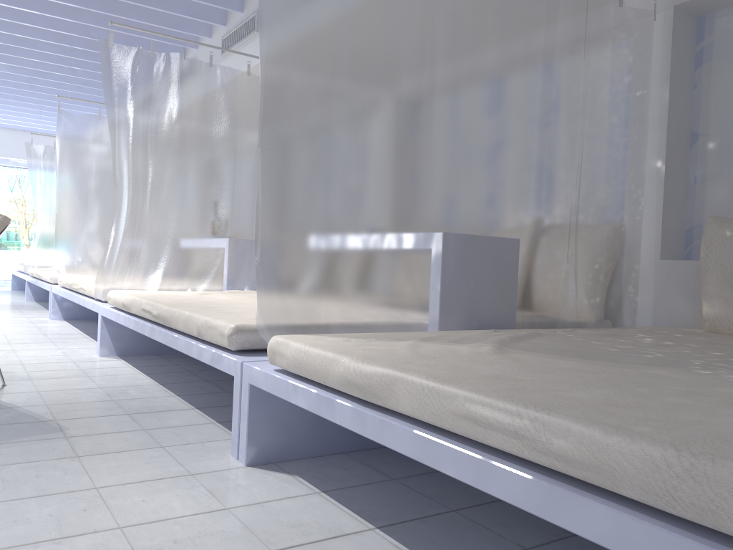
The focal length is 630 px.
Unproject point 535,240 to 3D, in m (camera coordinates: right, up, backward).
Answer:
(0.70, 0.14, -2.63)

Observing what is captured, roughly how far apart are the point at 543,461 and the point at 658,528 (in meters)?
0.20

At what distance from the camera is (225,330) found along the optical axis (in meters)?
2.08

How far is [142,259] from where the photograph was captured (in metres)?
3.91

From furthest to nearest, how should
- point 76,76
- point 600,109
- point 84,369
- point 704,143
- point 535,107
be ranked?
point 76,76 → point 84,369 → point 704,143 → point 600,109 → point 535,107

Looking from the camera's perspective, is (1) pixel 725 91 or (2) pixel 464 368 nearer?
(2) pixel 464 368

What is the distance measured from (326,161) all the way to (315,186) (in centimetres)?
9

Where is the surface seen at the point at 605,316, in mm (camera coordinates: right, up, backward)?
(1106, -194, -2933)

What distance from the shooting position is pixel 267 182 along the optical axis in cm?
196

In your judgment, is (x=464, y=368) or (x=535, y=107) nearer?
(x=464, y=368)

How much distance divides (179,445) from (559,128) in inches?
76.0

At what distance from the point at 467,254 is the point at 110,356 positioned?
2407 mm

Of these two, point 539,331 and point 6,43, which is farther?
point 6,43

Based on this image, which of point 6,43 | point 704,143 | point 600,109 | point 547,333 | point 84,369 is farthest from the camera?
point 6,43

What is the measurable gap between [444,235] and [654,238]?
1252 millimetres

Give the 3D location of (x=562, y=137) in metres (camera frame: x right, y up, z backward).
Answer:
(0.83, 0.58, -2.68)

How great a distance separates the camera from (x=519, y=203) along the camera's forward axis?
257 cm

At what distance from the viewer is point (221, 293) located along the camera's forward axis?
11.8 ft

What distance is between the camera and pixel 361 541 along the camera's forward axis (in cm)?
140

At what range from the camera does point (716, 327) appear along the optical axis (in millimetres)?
2579

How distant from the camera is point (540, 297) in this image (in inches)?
104

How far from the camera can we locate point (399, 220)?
7.29 ft

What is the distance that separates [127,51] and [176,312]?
2.05 meters
